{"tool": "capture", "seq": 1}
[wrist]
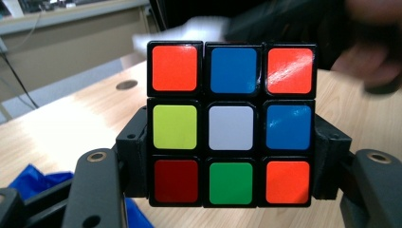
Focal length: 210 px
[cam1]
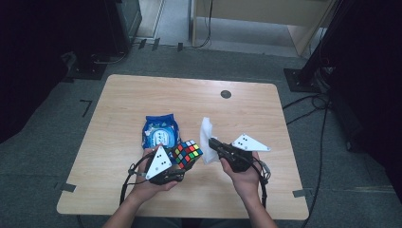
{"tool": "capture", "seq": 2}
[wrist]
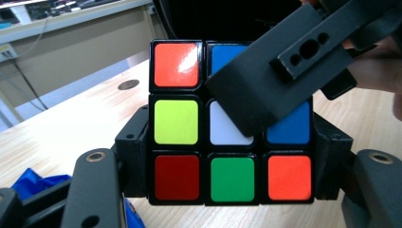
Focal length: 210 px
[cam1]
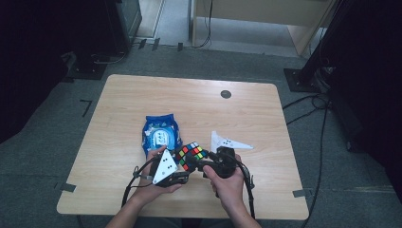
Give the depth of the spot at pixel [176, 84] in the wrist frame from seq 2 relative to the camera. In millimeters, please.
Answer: 75
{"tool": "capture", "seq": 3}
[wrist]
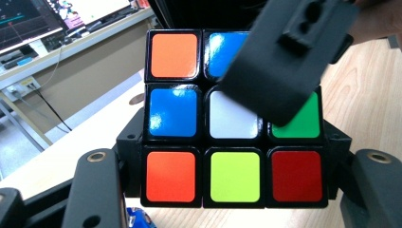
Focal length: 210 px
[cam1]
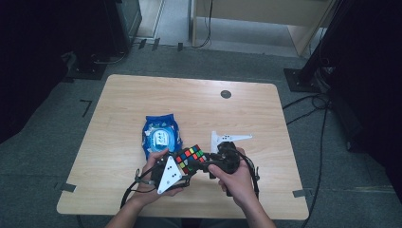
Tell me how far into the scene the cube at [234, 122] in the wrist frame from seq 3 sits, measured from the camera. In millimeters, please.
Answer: 70
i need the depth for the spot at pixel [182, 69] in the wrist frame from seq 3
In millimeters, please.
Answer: 75
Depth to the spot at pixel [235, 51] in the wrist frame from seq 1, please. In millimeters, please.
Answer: 70
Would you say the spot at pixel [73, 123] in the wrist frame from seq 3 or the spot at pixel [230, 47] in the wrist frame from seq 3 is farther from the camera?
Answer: spot at pixel [73, 123] in the wrist frame from seq 3
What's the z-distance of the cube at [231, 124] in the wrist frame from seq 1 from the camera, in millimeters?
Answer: 73
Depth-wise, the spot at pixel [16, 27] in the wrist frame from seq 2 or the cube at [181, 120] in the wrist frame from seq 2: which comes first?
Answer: cube at [181, 120] in the wrist frame from seq 2
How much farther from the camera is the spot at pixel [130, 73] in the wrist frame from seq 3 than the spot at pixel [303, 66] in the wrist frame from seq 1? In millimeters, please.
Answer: 1658
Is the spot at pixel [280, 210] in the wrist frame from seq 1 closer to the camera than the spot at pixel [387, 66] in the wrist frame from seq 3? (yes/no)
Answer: yes
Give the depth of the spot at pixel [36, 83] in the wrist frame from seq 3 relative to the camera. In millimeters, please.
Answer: 1269
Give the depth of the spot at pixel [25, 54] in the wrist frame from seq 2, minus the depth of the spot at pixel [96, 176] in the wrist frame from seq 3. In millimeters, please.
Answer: 1148
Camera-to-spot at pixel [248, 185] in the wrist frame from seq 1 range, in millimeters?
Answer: 73
